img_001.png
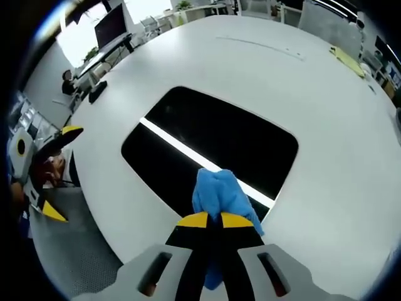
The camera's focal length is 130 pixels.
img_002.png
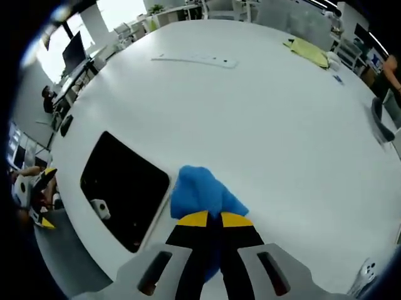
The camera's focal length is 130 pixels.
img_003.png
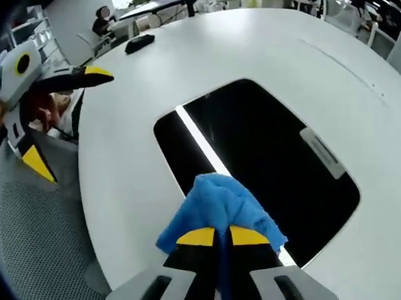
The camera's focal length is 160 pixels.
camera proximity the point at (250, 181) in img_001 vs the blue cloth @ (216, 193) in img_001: The blue cloth @ (216, 193) in img_001
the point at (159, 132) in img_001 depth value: 18.4 centimeters
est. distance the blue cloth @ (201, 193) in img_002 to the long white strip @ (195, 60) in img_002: 35.3 centimeters
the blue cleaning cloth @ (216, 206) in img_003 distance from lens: 11.4 centimeters
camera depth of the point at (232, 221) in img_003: 10.8 centimeters
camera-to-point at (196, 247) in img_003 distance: 7.7 centimeters
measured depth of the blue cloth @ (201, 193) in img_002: 11.9 centimeters
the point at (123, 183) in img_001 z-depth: 16.7 centimeters
